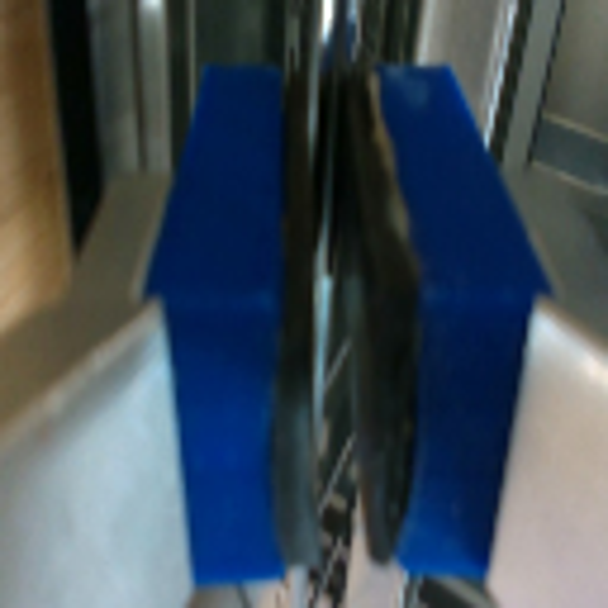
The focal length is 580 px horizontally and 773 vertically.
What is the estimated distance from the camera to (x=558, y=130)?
32.1 centimetres

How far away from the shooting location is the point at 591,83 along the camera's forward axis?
0.315 m

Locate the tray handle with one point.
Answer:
[325,296]

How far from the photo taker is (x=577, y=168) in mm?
318

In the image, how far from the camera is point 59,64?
5.95 inches

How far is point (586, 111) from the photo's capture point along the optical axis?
31.8 centimetres

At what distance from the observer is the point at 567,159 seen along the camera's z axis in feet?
1.049
